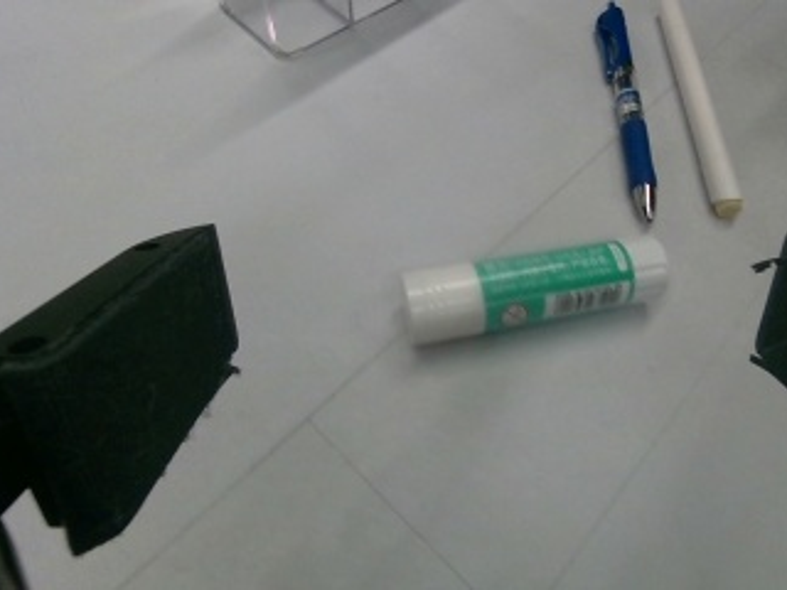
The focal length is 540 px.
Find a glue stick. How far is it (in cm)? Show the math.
Location: (512, 291)
Edges: (407, 309), (664, 266)
Span in the image = √((664 − 407)² + (309 − 266)²) = 261 px
Real span ≈ 9.4 cm
Distance = focal length × real span / span in the image = 540 × 9.4 / 261 = 19.4 cm
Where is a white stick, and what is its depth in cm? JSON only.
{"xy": [721, 185], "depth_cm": 23.3}
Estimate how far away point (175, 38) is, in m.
0.260
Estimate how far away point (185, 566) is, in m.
0.155
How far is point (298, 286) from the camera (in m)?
0.202
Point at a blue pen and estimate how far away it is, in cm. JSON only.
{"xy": [613, 43], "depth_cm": 27.5}
